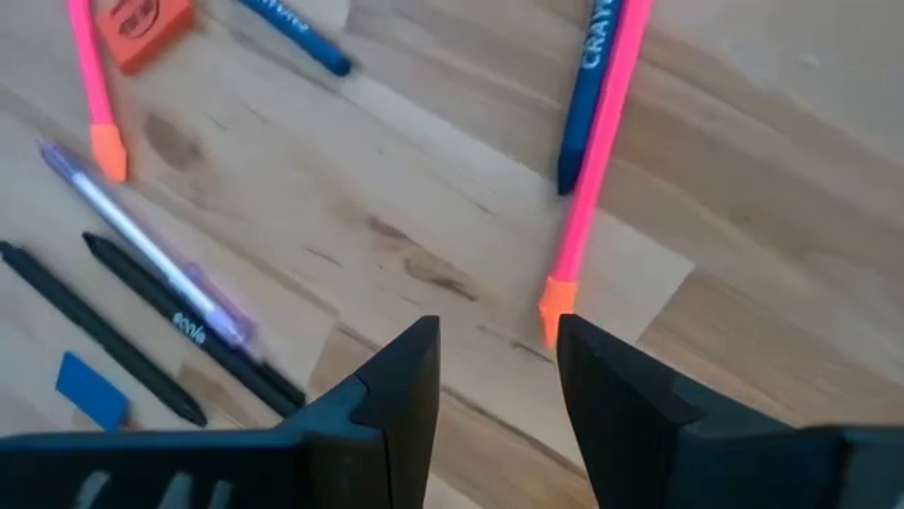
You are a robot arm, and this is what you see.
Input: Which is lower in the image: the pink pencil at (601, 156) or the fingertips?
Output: the fingertips
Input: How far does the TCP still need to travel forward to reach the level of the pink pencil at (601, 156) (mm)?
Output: 51
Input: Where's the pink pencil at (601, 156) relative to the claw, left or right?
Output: right
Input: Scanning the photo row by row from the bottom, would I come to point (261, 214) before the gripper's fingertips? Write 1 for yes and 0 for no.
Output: 0
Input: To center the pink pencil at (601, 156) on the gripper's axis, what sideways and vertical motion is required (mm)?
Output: 34 to the right and 34 up
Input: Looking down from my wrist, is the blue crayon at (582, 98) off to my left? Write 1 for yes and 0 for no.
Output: 0
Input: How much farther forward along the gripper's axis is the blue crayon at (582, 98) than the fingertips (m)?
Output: 0.053
